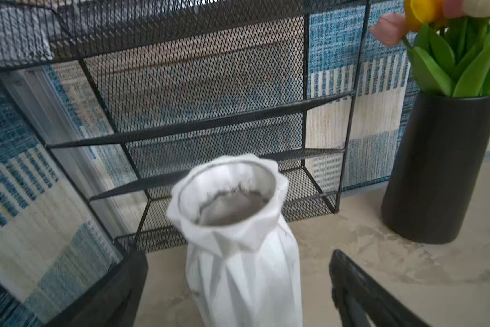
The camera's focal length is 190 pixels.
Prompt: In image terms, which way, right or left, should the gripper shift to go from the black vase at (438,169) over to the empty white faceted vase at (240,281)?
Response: left

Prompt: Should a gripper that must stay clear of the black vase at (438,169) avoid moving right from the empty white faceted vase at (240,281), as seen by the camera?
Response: yes

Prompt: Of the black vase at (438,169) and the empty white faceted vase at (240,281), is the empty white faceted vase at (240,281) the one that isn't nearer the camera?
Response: no

